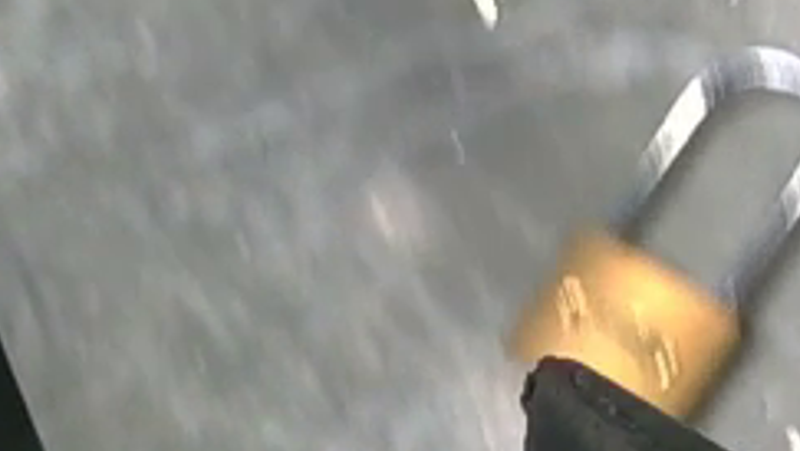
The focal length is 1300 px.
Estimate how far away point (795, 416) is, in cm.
35.1
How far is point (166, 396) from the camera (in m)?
0.481
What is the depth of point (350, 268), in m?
0.445
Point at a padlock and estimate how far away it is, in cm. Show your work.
Pixel: (623, 314)
Edges: (631, 191), (763, 278)
Apparent size = sqrt((763 - 631)^2 + (278 - 191)^2) = 158 px
True size ≈ 4.6 cm
Distance = focal length * true size / apparent size = 1300 * 4.6 / 158 = 37.8 cm
